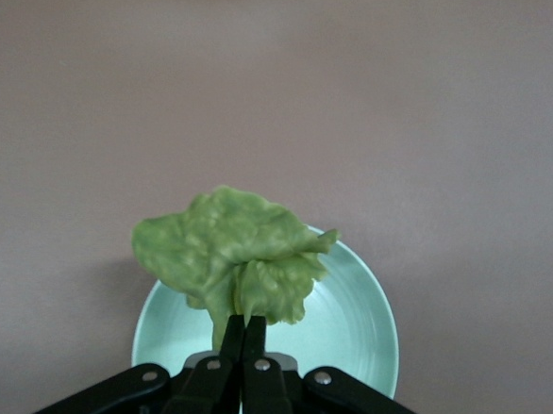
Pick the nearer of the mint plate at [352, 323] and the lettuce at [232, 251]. The lettuce
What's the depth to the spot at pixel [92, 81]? 0.308 meters
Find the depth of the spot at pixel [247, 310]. 0.155 meters
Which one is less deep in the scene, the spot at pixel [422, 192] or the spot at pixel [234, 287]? The spot at pixel [234, 287]
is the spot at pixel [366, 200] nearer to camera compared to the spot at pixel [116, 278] No
